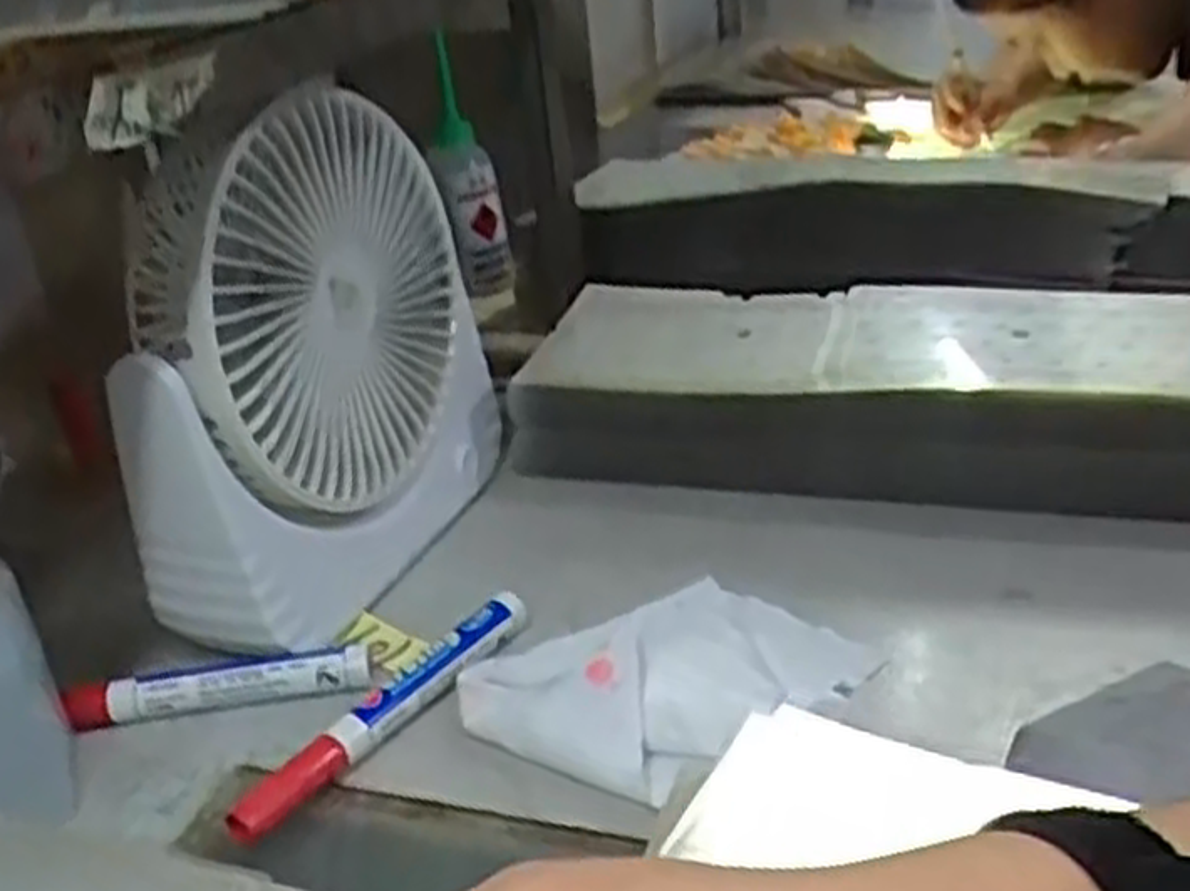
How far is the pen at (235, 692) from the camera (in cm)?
48.1
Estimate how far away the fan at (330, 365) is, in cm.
52.2
